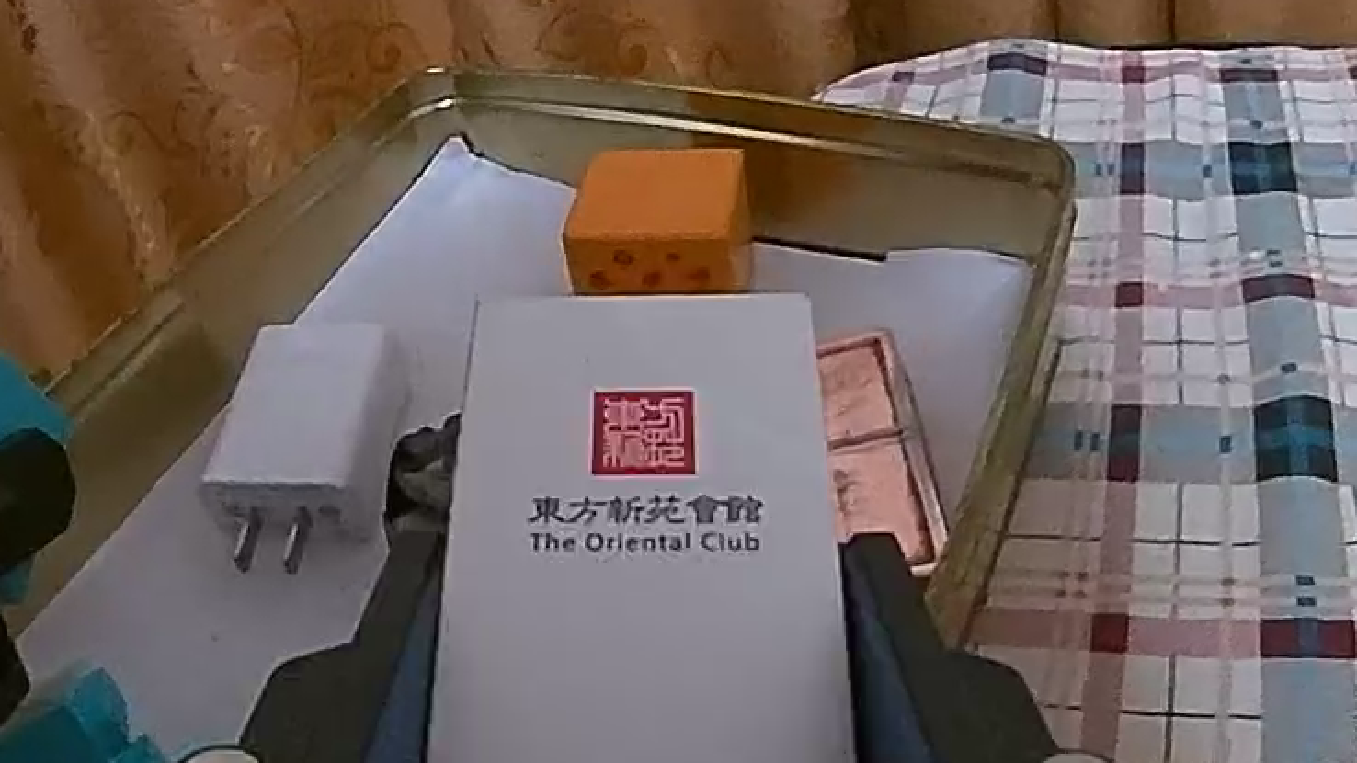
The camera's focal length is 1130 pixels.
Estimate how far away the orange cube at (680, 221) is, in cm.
26.7
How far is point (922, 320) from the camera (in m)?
0.275
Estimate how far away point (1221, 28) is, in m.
0.385
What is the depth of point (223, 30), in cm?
57.0
